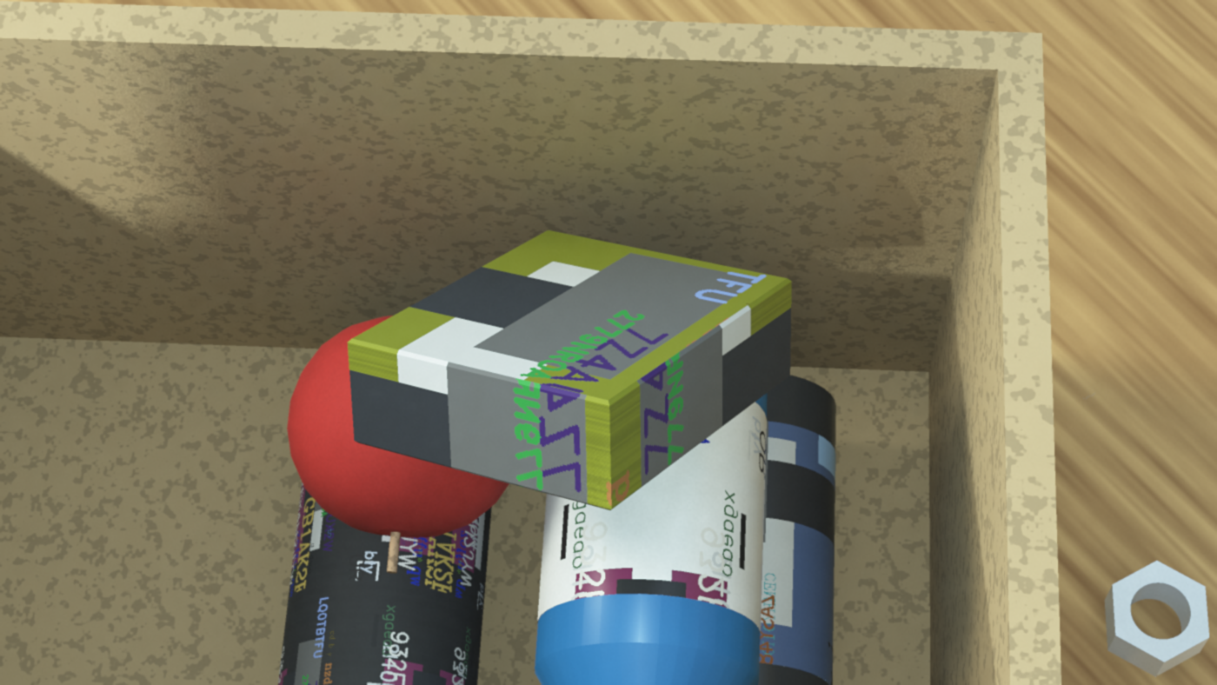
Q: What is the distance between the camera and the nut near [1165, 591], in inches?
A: Approx. 26.0 inches
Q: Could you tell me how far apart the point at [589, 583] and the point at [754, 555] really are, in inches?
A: Approx. 1.8 inches
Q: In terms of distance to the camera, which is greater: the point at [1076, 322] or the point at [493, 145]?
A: The point at [1076, 322]
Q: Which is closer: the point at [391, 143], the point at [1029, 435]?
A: The point at [1029, 435]
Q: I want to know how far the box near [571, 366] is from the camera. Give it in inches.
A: Approx. 20.5 inches
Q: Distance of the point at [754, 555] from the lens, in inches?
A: Approx. 23.2 inches
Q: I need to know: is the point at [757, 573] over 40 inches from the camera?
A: No
